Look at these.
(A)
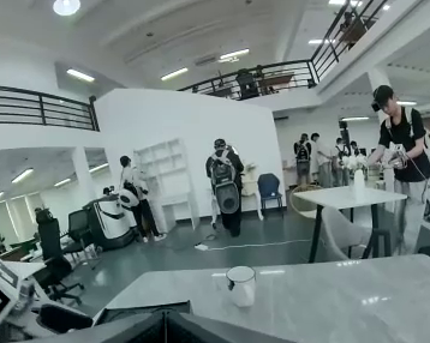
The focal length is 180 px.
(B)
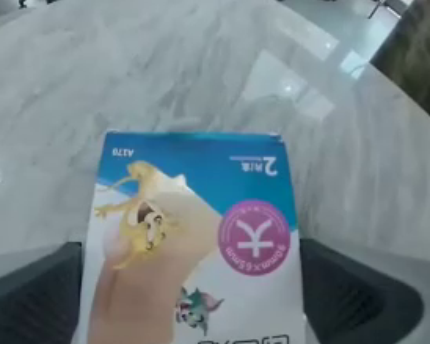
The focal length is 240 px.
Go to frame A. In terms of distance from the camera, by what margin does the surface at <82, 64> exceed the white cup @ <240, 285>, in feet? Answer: 12.9 ft.
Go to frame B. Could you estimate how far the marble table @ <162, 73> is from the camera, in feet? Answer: 0.5 ft.
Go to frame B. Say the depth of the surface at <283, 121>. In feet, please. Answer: 0.5 ft.
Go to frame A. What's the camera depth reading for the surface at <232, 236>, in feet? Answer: 9.5 ft.
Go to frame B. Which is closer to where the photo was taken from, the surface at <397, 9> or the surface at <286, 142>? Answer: The surface at <286, 142>.
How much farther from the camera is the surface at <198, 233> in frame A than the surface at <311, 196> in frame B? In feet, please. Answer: 10.3 ft.
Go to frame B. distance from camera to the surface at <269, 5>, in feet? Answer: 0.6 ft.
